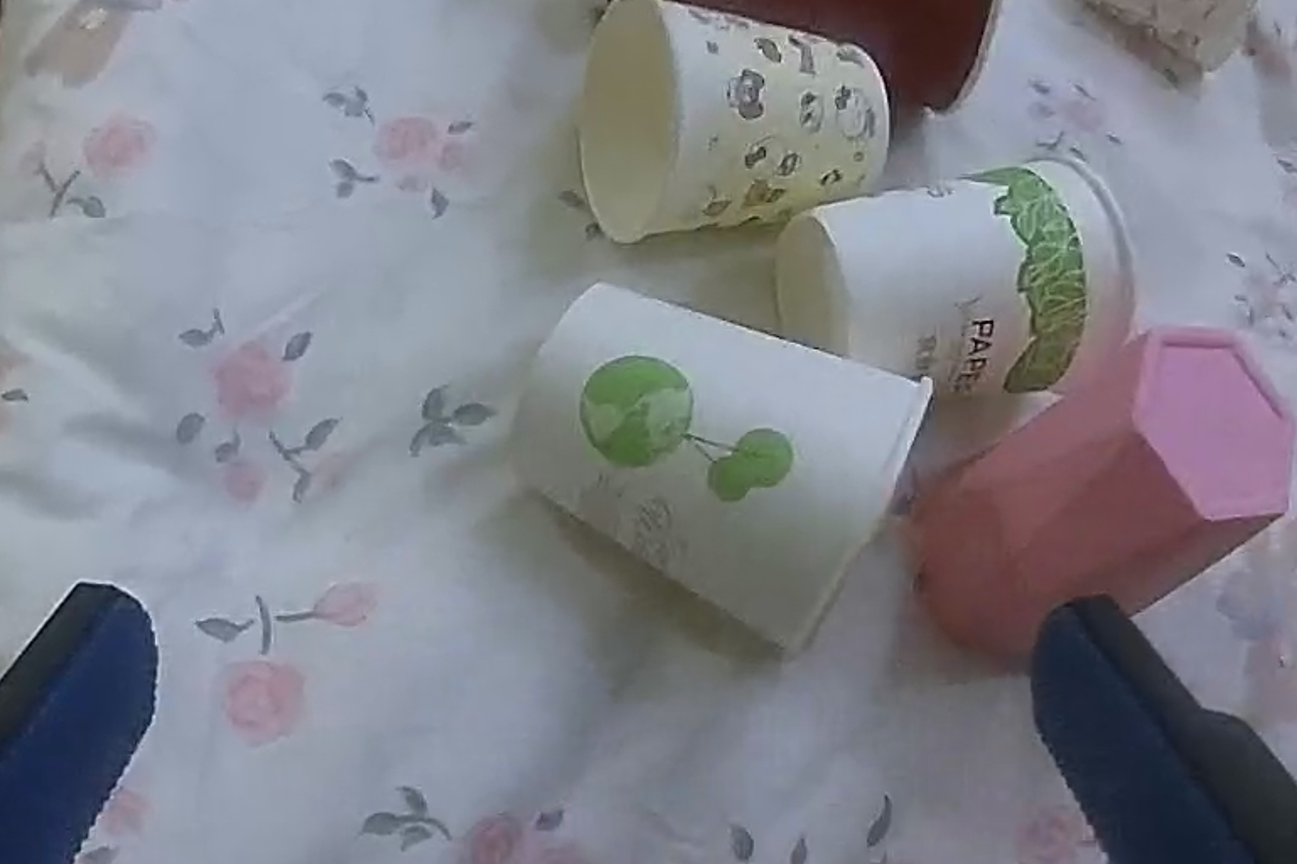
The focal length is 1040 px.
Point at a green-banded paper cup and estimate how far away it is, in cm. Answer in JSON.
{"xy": [953, 280], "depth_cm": 25.1}
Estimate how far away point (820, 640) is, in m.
0.252
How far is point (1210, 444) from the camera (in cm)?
19.5
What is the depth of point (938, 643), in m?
0.258
